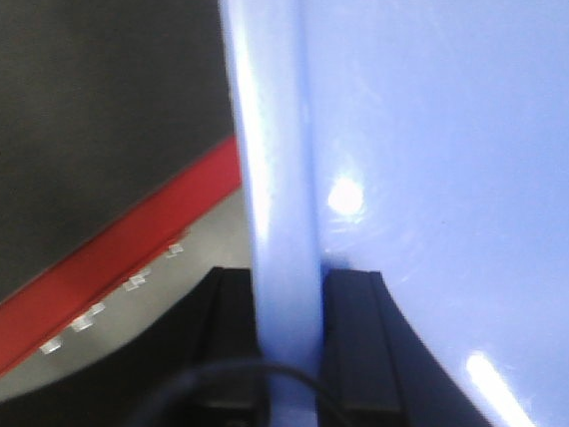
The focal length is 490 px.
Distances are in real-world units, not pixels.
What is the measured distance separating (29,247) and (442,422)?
26.5cm

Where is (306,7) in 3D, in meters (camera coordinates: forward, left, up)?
(0.107, -0.005, 0.045)

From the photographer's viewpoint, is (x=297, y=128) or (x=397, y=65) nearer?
(x=297, y=128)

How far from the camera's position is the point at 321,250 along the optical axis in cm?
13.0

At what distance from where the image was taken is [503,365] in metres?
0.154

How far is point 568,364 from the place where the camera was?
0.155 meters

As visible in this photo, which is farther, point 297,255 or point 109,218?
point 109,218

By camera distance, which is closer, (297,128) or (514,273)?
(297,128)

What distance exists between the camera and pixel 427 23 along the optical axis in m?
0.114

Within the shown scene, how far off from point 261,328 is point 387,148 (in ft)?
0.188

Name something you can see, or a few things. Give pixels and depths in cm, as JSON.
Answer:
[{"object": "blue tray", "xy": [446, 151], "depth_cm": 12.6}]

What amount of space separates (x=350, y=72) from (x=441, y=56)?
0.074 feet

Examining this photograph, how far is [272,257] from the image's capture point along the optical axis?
0.093 m

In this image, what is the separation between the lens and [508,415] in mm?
162

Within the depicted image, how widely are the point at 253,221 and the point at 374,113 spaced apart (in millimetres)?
46

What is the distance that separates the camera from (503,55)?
0.119 meters

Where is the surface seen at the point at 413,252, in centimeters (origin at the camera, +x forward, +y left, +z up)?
(13.4, -3.5, -1.1)

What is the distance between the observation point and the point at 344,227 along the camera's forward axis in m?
0.128
